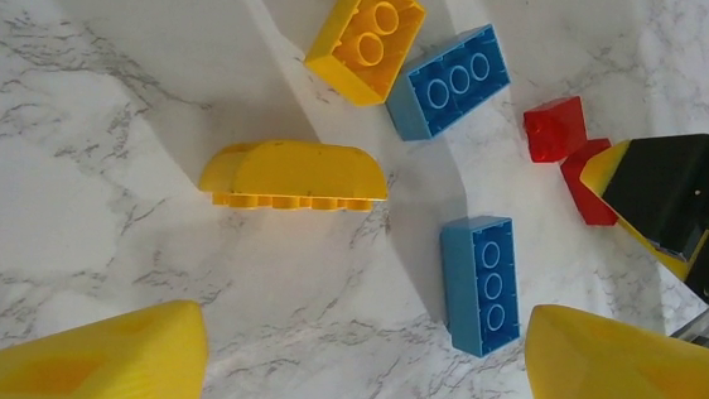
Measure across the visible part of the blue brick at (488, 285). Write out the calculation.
True size ~ 3.7 cm
Endpoints: (446, 289), (516, 284)
Size in the image = sqrt((516 - 446)**2 + (289 - 284)**2) = 70 px
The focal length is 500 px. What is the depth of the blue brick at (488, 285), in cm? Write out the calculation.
Distance from the camera = focal length * true size / size in the image = 500 * 3.7 / 70 = 26.4 cm
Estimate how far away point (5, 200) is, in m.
0.145
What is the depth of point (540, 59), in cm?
30.2
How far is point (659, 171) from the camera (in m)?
0.249
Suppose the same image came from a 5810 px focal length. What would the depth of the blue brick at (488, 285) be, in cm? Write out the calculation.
Distance from the camera = focal length * true size / size in the image = 5810 * 3.7 / 70 = 307.1 cm
